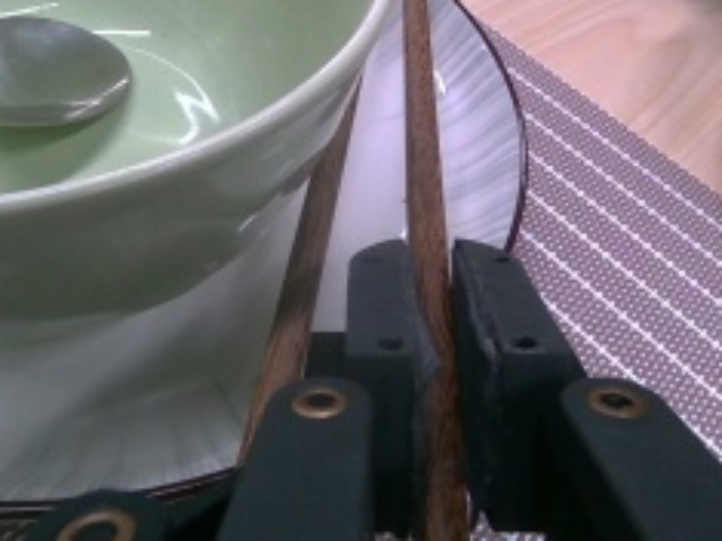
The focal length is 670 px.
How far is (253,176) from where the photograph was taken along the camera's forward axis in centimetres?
8.7

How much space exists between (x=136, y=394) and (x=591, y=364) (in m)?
0.10

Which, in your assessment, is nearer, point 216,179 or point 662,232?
point 216,179

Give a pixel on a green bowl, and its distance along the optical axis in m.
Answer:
(121,189), 0.071 m

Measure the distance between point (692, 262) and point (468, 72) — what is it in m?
0.08

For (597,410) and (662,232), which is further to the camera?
(662,232)

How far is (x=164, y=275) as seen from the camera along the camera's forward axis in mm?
98

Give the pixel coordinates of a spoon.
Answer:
(13, 69)

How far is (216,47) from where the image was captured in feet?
0.51

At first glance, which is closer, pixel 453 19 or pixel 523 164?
pixel 523 164

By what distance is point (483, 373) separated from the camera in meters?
0.08

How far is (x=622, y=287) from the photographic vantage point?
170 millimetres

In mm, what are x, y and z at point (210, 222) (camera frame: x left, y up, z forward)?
(21, 7, 91)

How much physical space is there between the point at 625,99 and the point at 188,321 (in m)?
0.16

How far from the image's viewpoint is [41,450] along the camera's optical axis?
0.372ft

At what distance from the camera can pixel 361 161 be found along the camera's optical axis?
17.0cm

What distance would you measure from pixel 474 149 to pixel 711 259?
79 millimetres

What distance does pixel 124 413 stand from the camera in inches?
4.83

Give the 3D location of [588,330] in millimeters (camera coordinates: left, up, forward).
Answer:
(-55, -14, 161)
